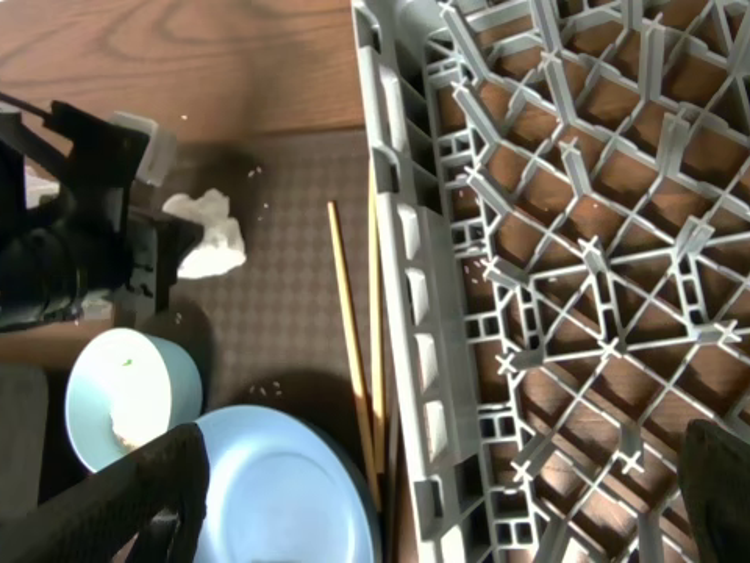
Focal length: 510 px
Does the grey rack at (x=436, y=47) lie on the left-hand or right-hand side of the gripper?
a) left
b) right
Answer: a
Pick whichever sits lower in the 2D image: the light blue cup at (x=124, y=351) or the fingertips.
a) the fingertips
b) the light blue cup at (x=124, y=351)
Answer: a
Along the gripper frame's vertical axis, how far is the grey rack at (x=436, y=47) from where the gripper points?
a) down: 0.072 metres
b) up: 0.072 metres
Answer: b
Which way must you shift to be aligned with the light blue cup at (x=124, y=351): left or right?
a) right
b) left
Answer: b
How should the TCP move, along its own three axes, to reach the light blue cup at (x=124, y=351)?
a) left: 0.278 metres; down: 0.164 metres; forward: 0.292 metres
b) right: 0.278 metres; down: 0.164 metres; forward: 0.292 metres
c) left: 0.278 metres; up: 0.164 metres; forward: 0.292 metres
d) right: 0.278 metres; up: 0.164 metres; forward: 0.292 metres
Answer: a
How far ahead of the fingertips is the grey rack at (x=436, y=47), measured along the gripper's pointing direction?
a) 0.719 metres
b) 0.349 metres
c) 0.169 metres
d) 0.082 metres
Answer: b
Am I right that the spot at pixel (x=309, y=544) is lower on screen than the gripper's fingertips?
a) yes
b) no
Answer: a
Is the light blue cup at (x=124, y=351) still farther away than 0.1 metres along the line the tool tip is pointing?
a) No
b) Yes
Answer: b
